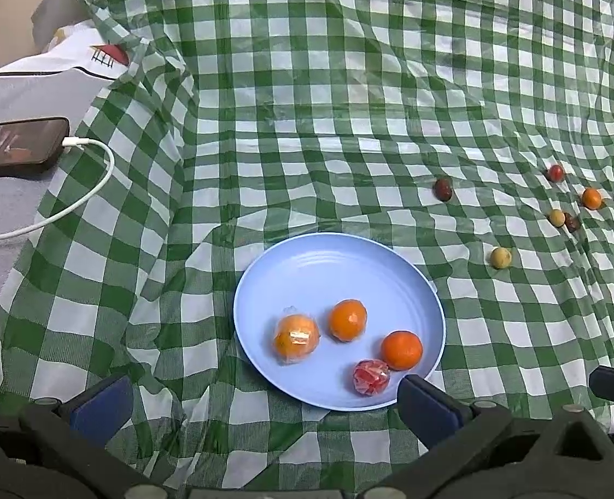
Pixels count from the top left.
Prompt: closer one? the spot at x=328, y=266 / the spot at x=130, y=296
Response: The spot at x=130, y=296

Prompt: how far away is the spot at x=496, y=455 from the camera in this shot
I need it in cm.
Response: 8.1 centimetres

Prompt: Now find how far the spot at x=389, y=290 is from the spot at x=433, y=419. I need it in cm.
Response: 30.6 centimetres

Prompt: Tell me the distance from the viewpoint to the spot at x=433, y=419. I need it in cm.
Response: 11.2 centimetres

